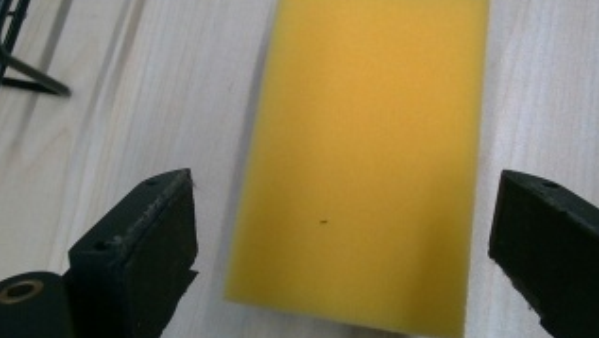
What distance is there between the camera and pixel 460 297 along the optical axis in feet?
0.372

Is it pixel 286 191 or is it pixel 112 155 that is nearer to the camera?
pixel 286 191

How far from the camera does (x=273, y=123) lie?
12.9cm

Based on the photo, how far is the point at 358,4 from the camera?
0.134 metres

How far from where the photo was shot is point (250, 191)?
125mm

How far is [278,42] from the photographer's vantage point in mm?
134

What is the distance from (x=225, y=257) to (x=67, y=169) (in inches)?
3.03

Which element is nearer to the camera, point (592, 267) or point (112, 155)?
point (592, 267)

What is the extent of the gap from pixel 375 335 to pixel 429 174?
0.210ft

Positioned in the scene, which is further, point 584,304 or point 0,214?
point 0,214

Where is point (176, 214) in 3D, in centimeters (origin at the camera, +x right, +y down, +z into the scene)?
(-2.5, 0.9, 8.6)

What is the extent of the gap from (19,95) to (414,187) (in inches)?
6.71

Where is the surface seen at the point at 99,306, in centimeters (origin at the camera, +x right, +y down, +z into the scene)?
(-3.2, 2.2, 6.7)

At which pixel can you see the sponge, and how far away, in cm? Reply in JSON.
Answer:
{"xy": [371, 152], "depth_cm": 12.4}

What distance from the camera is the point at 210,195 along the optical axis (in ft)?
0.532

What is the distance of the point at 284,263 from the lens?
4.72 inches

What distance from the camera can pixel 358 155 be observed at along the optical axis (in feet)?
0.406
